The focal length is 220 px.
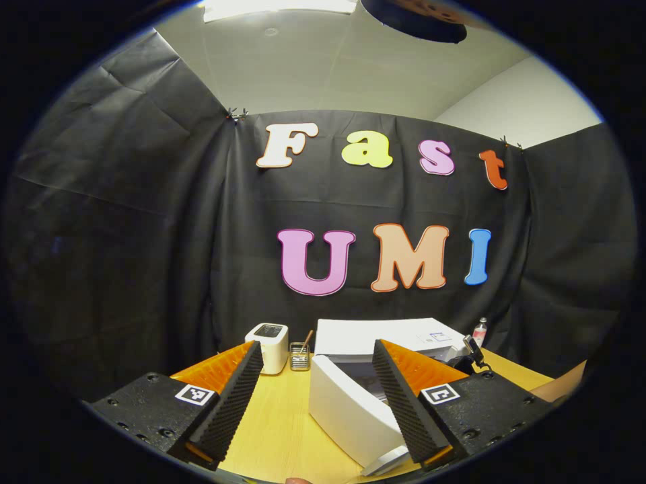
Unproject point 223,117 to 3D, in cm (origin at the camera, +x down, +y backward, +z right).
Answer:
(-76.5, -88.1, -52.4)

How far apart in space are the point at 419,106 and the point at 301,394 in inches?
132.19

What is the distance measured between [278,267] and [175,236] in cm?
43.8

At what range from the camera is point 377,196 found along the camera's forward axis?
89.9 centimetres

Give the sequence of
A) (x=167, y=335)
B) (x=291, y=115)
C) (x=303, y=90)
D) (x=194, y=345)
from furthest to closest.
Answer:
(x=303, y=90) > (x=291, y=115) > (x=194, y=345) > (x=167, y=335)

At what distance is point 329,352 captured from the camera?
397 millimetres

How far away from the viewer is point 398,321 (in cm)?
61.5

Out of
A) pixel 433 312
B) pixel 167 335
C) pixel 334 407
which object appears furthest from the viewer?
pixel 433 312

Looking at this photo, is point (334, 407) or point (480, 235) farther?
point (480, 235)

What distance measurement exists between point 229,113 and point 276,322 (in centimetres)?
126.5

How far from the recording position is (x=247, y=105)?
211.3 centimetres

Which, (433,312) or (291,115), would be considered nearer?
(433,312)

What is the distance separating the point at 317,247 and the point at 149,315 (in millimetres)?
699

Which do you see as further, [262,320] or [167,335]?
[262,320]

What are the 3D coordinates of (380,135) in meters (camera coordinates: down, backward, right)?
(-0.619, -0.951, 0.297)

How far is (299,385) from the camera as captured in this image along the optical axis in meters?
0.52

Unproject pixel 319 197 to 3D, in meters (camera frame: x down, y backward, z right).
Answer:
(-0.216, -0.911, -0.012)

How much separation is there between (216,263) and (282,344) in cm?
50.6

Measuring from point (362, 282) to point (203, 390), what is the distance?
32.13 inches

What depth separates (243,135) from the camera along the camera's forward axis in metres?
0.98

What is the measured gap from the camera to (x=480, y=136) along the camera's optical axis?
3.066 ft

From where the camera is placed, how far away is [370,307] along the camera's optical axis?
834mm

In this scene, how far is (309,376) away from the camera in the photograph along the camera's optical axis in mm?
577
